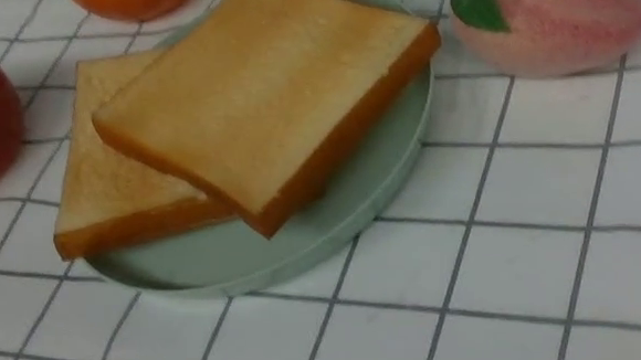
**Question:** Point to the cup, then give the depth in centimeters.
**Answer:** I can't see the cup here.

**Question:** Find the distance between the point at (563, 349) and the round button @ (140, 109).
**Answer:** I can't tell, because I don't see any round button.

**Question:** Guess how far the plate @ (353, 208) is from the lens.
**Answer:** 41.5 cm

